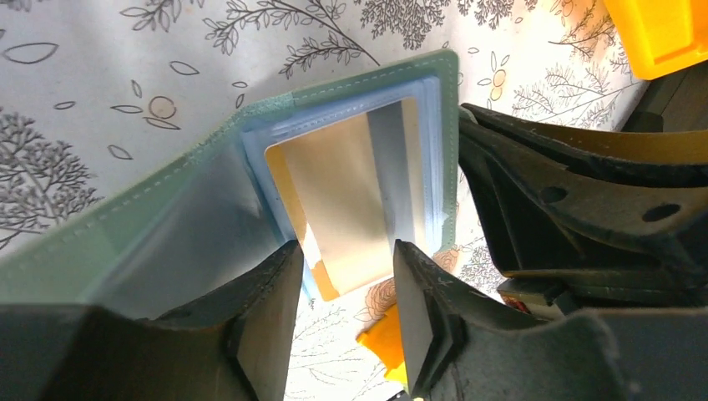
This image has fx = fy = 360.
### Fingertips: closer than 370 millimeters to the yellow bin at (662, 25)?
yes

